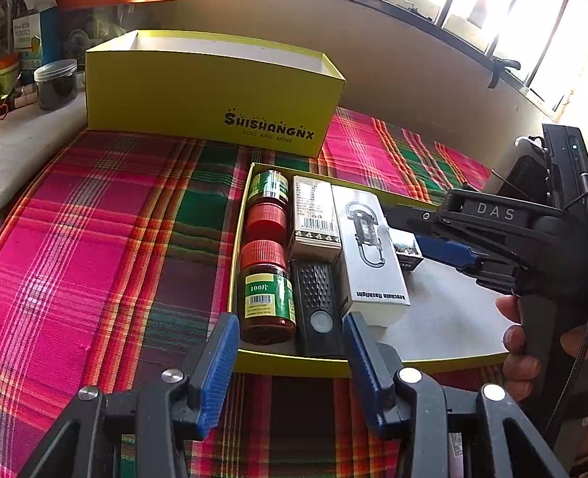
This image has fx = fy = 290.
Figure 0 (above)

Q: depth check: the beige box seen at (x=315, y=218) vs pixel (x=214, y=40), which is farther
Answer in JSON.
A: {"estimate": "pixel (x=214, y=40)"}
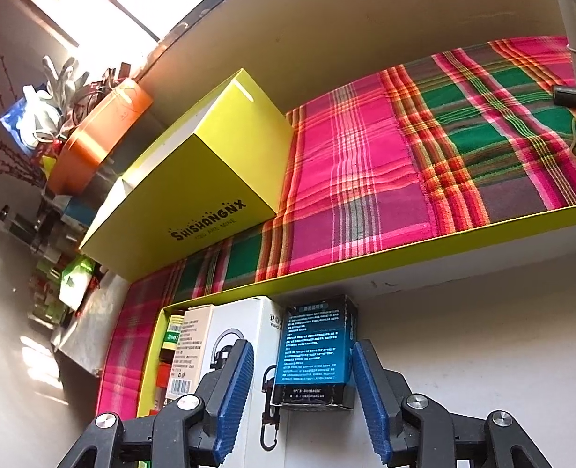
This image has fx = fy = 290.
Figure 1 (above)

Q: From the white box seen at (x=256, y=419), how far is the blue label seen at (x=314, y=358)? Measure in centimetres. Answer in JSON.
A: {"estimate_cm": 3.9}
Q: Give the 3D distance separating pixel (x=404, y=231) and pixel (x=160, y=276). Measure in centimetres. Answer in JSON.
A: {"estimate_cm": 27.2}
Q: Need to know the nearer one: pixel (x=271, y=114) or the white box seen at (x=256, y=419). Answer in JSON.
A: {"estimate": "white box seen at (x=256, y=419)"}
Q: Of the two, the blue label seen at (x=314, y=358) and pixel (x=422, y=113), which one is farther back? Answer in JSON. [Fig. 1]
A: {"estimate": "pixel (x=422, y=113)"}
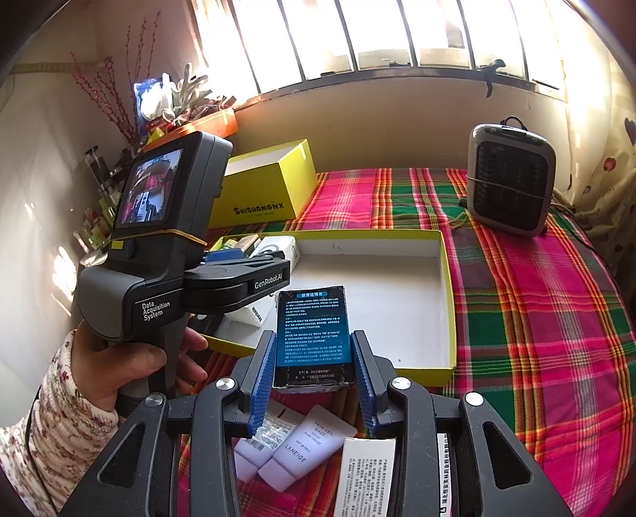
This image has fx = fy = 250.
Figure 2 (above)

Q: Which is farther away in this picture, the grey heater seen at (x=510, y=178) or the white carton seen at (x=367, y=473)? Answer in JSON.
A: {"estimate": "grey heater"}
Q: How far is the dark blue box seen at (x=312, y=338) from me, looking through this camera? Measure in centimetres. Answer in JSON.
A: {"estimate_cm": 11.3}
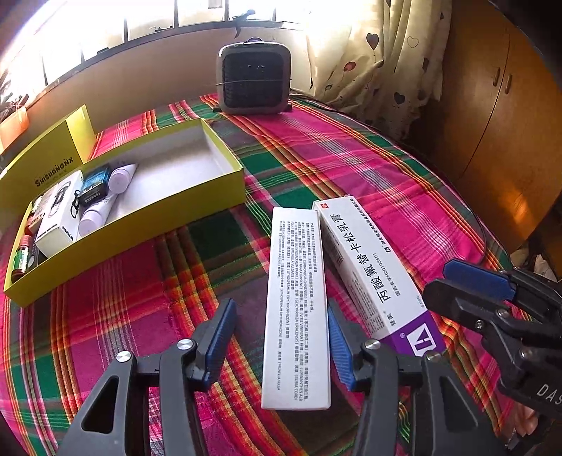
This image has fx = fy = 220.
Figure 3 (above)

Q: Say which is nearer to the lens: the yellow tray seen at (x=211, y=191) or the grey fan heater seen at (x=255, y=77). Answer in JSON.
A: {"estimate": "yellow tray"}
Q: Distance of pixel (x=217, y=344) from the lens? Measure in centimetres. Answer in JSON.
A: {"estimate_cm": 8.1}
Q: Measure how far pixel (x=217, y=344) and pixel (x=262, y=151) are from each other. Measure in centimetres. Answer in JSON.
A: {"estimate_cm": 21.8}
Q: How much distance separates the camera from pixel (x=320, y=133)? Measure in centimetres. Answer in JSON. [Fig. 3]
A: {"estimate_cm": 28.0}
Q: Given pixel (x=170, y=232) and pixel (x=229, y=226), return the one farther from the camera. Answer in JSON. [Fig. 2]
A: {"estimate": "pixel (x=229, y=226)"}
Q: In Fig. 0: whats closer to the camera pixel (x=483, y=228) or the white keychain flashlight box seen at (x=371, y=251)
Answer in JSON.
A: {"estimate": "pixel (x=483, y=228)"}
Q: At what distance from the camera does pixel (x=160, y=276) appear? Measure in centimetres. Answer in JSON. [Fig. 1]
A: {"estimate_cm": 31.4}
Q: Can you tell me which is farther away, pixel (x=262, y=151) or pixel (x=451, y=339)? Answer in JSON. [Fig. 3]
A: {"estimate": "pixel (x=262, y=151)"}
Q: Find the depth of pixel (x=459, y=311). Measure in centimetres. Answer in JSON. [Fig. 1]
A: {"estimate_cm": 10.9}
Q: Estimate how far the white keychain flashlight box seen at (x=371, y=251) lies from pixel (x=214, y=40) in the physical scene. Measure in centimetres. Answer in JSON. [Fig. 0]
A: {"estimate_cm": 34.2}
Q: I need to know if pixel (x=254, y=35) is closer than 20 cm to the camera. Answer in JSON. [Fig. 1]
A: {"estimate": false}
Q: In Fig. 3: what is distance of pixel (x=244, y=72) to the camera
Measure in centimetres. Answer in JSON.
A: {"estimate_cm": 24.6}
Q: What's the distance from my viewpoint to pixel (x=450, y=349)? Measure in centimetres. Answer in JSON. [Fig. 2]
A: {"estimate_cm": 14.3}
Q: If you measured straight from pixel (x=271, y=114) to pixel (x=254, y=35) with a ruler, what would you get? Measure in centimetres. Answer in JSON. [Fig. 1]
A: {"estimate_cm": 22.2}
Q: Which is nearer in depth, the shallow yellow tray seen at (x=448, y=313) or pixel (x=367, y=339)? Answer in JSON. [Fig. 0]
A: {"estimate": "pixel (x=367, y=339)"}
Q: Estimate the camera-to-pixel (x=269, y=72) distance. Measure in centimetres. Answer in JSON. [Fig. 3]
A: {"estimate_cm": 25.0}
